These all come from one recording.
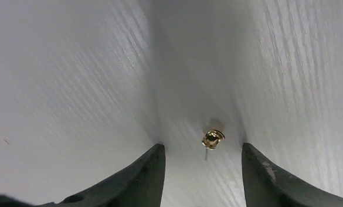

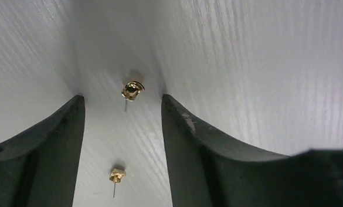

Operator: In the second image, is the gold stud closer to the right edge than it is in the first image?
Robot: No
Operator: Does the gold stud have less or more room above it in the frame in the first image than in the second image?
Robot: More
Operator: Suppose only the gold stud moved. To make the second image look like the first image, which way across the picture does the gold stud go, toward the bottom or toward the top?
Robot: Toward the bottom
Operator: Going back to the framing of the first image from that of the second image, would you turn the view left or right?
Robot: Left
